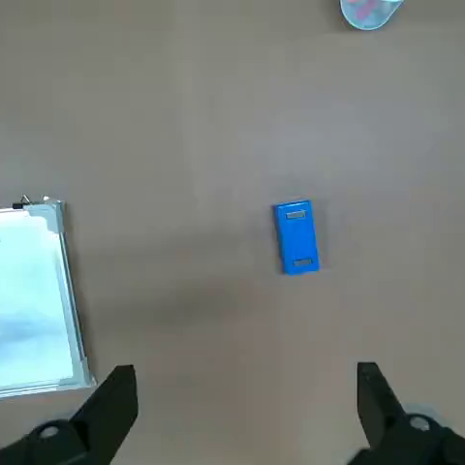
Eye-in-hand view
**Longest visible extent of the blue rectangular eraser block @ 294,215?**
10.8 centimeters

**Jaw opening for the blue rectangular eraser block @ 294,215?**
5.5 centimeters

